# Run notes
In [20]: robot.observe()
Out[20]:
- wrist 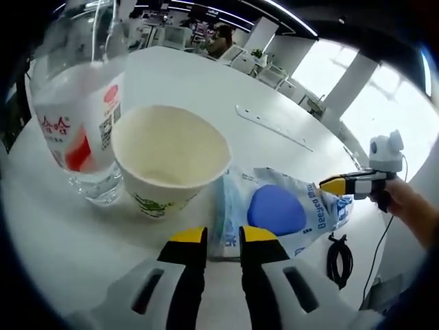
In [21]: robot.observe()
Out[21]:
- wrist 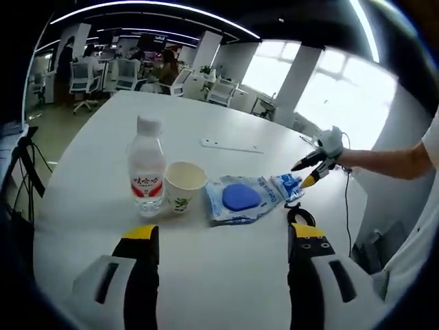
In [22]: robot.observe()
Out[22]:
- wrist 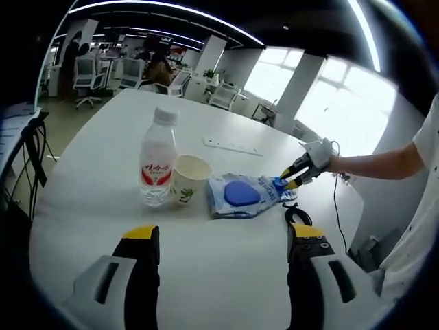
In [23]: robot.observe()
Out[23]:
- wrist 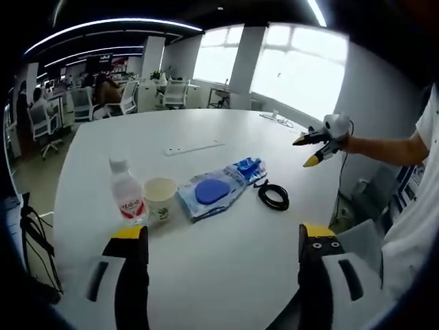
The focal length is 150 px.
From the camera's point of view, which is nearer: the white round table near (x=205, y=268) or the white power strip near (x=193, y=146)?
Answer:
Pretty sure it's the white round table.
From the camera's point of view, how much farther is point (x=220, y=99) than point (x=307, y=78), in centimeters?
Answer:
Something like 122.5 cm.
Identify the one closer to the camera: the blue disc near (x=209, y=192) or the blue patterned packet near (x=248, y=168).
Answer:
The blue disc is closer to the camera.
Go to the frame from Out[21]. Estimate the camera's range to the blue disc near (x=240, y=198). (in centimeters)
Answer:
The blue disc near (x=240, y=198) sits about 33.6 cm away.
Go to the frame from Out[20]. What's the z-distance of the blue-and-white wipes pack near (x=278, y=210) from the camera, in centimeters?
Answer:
The camera is 17.5 cm from the blue-and-white wipes pack near (x=278, y=210).
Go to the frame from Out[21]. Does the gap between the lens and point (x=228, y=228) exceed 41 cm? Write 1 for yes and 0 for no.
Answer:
0
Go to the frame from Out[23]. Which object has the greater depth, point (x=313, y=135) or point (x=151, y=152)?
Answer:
Farther: point (x=151, y=152)
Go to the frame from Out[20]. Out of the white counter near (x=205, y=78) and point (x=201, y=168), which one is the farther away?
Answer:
The white counter near (x=205, y=78).
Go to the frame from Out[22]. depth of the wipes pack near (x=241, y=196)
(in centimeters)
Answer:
34.8 cm or so.
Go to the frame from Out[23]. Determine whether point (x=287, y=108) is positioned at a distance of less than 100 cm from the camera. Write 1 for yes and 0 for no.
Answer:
0
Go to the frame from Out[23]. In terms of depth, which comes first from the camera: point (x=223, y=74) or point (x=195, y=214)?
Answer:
Point (x=195, y=214) is nearer the lens.
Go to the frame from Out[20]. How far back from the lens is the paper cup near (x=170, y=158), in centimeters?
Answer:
I'd estimate 12.2 cm.
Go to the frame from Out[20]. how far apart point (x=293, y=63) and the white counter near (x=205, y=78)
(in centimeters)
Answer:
Just about 455.1 cm.
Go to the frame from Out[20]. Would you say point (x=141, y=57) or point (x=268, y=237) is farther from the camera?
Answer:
I'd go with point (x=141, y=57).
